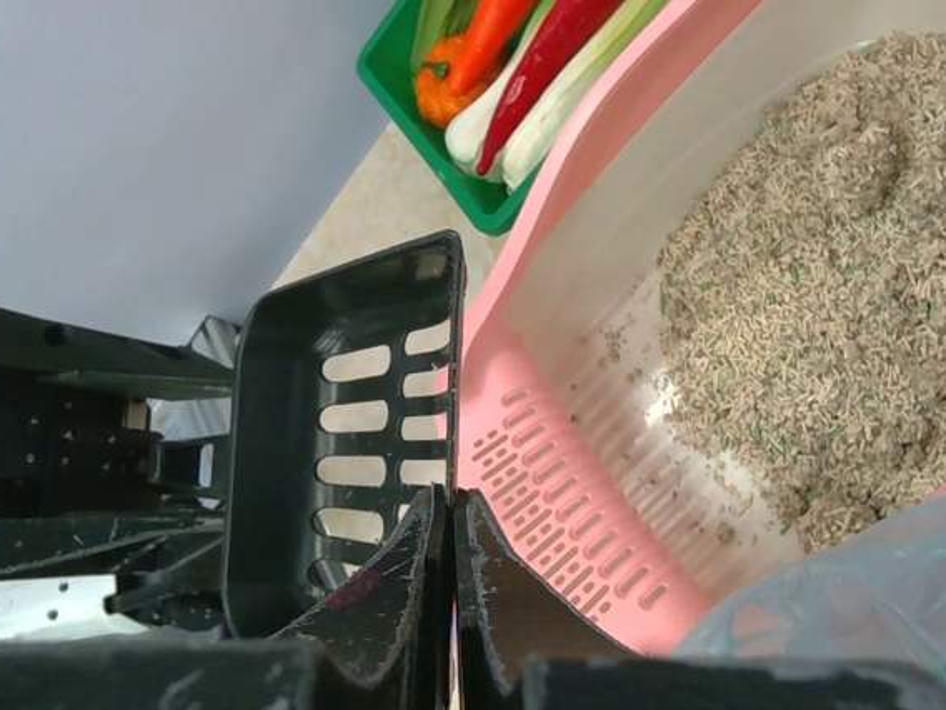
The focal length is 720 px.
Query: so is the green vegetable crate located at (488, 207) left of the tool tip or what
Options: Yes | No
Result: No
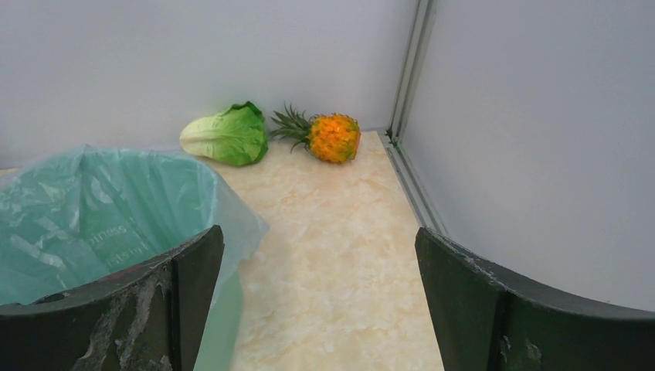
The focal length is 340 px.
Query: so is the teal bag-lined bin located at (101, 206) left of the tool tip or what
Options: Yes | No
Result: Yes
